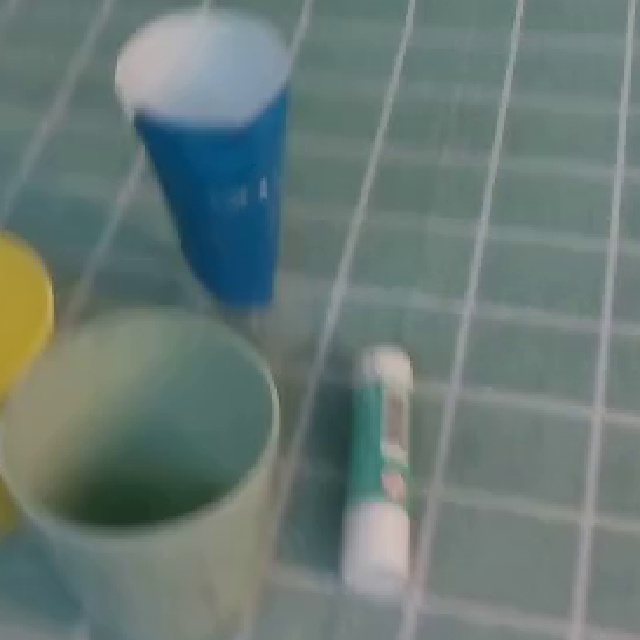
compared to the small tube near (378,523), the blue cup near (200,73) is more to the left in this shot.
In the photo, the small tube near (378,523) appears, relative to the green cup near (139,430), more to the right.
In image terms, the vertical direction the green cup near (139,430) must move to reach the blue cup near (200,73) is up.
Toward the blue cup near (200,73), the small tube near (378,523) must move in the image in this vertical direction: up.
